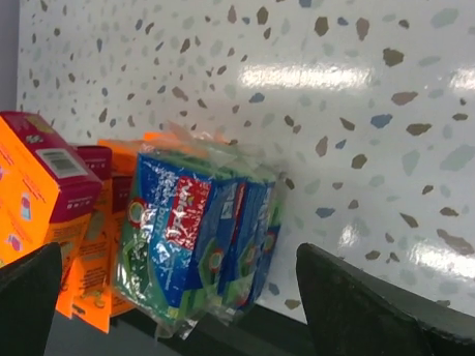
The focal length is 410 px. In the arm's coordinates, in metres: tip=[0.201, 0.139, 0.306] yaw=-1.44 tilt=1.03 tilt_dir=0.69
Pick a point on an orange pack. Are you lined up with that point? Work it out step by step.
Orange pack: at (39, 191)
Spot straight below the gripper: (396, 202)
Error right in the image ≈ -0.175 m
Error up in the image ≈ 0.015 m
Image right, in the arm's axes = (cos(yaw), sin(yaw)) = (cos(-1.44), sin(-1.44)) = (0.130, -0.991)
Image up, in the arm's axes = (-sin(yaw), cos(yaw)) = (0.991, 0.130)
Move = error right * image right + error up * image up = -0.175 * (0.130, -0.991) + 0.015 * (0.991, 0.130) = (-0.008, 0.175) m
Goal = tip + move = (0.201, 0.139) + (-0.008, 0.175) = (0.193, 0.314) m
Length of the move = sqrt((-0.008)^2 + 0.175^2) = 0.175 m
Lined up (within 0.02 m)? 0.175 >= 0.02, so no
